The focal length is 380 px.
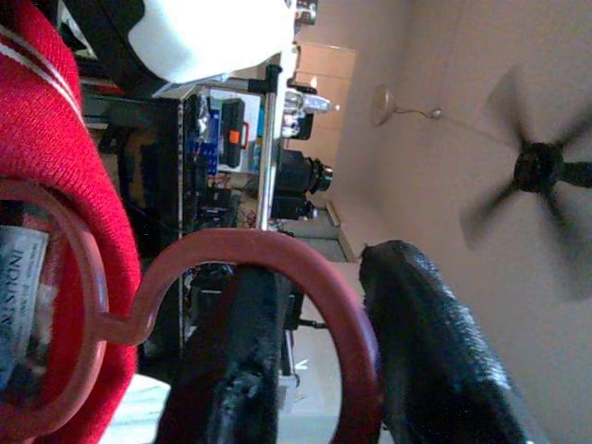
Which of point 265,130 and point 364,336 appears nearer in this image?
point 364,336

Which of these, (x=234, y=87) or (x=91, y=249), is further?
(x=234, y=87)

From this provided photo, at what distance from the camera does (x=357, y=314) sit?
7.6cm

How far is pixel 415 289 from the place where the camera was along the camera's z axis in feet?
0.234

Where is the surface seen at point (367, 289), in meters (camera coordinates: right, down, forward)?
(0.016, 0.016, 0.083)

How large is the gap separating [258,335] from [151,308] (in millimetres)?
48

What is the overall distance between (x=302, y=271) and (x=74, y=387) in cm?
8.8

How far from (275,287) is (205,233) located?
0.027 meters

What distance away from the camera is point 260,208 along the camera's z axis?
72.3 cm

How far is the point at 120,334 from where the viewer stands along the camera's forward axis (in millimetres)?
107

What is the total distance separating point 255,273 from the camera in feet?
0.263

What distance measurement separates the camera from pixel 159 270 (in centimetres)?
9.9

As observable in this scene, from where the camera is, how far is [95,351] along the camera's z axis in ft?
0.368

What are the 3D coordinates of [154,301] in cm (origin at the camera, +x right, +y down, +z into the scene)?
(-3.8, 2.2, 10.1)

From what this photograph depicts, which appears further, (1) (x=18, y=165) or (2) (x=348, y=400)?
(1) (x=18, y=165)

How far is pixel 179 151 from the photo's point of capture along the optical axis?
0.972 meters
